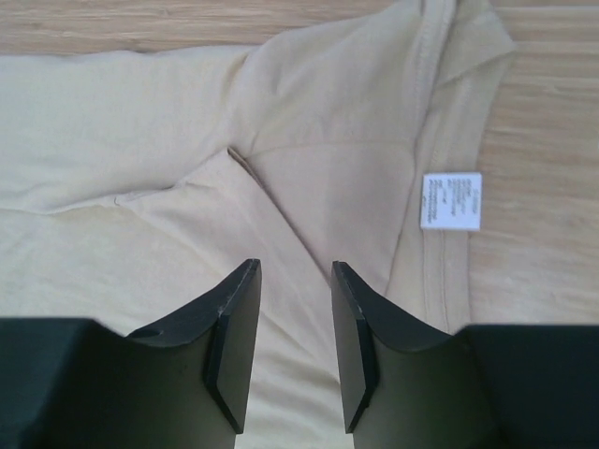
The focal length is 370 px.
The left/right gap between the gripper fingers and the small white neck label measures 8.7 cm right.
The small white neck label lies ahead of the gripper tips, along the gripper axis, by 6.1 cm.
